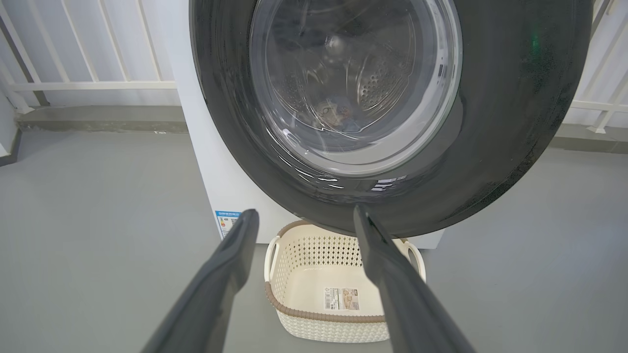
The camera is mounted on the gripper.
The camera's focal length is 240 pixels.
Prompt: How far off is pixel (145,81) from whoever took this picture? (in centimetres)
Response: 109

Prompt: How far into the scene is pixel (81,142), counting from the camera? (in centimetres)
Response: 106

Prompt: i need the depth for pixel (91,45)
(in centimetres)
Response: 100

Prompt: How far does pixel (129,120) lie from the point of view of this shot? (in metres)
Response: 1.09

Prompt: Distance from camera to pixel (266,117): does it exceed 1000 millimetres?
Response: Nope.

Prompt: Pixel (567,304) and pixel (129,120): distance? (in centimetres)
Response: 163

